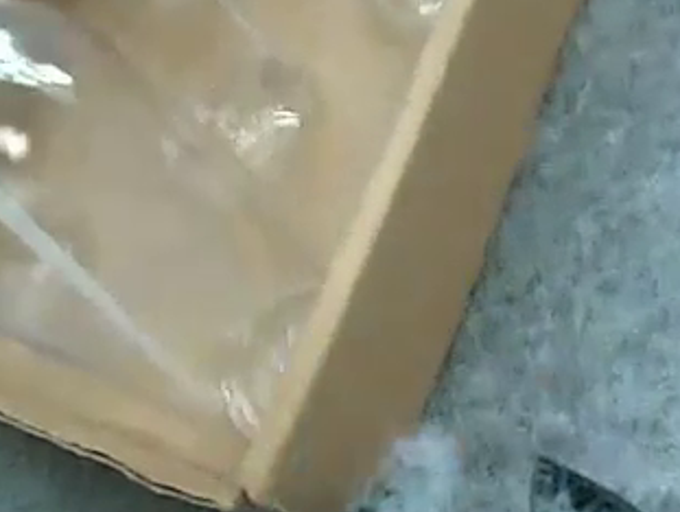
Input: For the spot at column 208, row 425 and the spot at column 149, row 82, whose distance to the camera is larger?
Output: spot at column 149, row 82
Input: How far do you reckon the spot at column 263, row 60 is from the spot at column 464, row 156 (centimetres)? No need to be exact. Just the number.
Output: 8
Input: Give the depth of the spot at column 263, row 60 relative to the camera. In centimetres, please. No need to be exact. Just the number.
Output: 24
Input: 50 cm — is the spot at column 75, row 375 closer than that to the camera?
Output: yes
